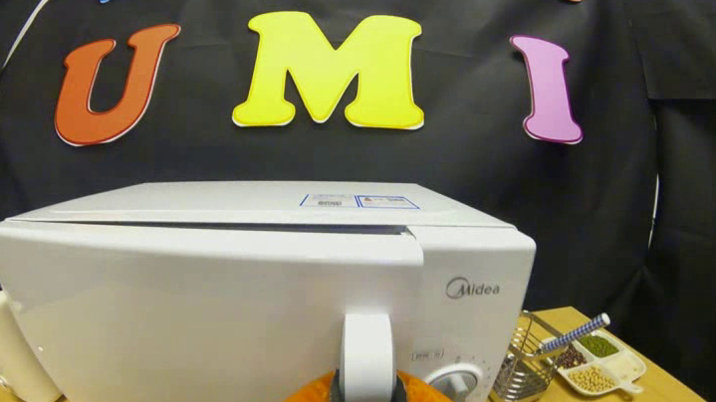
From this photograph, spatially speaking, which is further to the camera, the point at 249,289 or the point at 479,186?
the point at 479,186

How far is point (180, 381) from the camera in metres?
0.133

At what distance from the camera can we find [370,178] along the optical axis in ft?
1.862

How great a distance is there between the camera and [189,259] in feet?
0.395

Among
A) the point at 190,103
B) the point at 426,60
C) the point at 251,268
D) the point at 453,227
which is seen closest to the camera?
the point at 251,268

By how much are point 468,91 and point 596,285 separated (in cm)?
60.1

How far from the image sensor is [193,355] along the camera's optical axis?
0.129 m

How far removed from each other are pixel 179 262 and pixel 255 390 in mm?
86

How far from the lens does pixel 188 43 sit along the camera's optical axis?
49.7cm

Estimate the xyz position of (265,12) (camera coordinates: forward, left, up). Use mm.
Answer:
(519, 189, 440)

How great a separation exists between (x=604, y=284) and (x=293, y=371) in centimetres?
81.4

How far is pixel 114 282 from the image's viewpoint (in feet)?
0.399

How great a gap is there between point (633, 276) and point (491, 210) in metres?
0.515

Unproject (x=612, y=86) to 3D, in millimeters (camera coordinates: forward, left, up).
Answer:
(573, -637, 369)

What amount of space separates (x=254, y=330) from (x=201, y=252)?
0.046 meters

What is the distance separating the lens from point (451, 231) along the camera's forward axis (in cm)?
15.2

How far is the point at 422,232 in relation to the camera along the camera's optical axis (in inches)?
5.92

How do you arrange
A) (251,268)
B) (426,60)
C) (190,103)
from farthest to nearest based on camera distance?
(426,60) → (190,103) → (251,268)

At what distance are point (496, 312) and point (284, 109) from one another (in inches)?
20.16

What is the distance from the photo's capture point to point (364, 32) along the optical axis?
550 mm

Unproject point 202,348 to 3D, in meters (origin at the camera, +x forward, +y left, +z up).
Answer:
(0.128, 0.079, -0.080)

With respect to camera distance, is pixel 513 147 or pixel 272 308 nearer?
pixel 272 308

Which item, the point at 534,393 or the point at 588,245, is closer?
the point at 534,393
